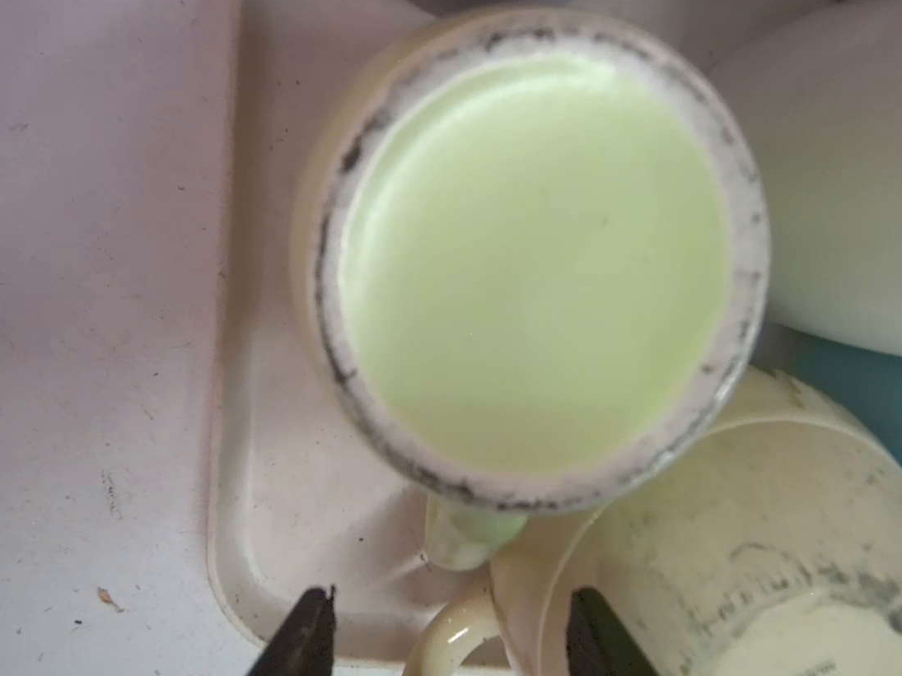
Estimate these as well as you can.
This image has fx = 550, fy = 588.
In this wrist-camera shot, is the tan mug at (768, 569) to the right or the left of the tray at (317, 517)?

right

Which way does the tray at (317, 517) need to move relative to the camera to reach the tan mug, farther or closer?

closer

